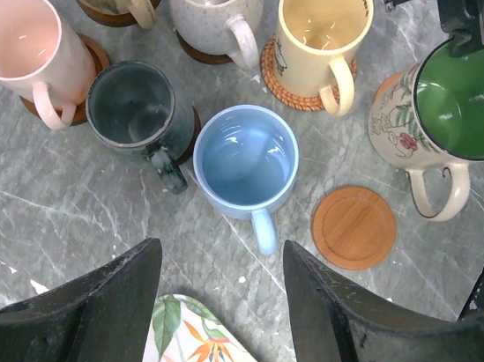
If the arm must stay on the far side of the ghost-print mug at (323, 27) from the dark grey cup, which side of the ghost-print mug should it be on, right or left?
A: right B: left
A

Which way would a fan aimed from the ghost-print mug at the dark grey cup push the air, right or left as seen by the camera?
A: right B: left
B

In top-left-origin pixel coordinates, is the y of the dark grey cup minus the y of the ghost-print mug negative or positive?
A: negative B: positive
B

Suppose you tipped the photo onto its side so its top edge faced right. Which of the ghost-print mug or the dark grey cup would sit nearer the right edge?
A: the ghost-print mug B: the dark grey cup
A

